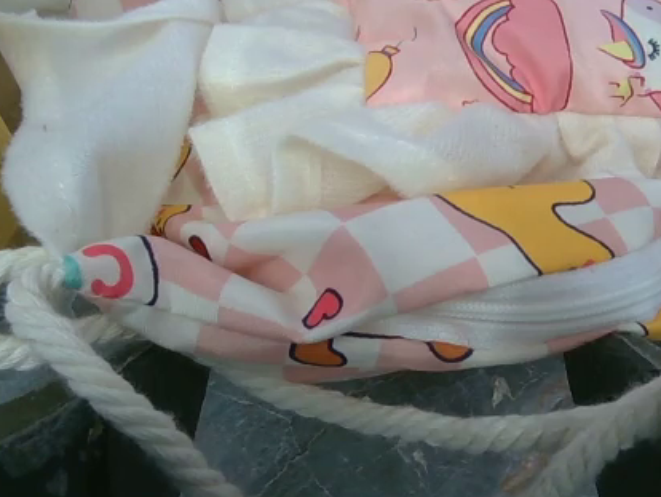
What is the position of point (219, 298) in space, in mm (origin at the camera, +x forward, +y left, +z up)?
(108, 18, -8)

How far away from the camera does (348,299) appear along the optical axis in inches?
4.29

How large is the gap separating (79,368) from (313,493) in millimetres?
128

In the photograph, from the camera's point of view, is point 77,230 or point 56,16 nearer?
point 77,230

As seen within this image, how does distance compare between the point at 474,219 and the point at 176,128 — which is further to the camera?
the point at 176,128

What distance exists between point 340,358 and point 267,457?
0.107 m

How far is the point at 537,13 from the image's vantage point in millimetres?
152

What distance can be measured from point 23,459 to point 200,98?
97 millimetres

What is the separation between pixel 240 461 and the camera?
205mm

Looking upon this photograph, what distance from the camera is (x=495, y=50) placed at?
0.477ft

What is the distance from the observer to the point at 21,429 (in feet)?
0.287

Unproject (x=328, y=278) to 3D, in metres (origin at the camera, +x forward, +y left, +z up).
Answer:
(0.112, 0.000, -0.005)

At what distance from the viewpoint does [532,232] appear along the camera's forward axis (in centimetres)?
11.4

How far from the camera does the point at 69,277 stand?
103 mm

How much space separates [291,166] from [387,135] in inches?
0.84

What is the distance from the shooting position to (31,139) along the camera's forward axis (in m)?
0.138

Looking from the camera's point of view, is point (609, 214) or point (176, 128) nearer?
point (609, 214)
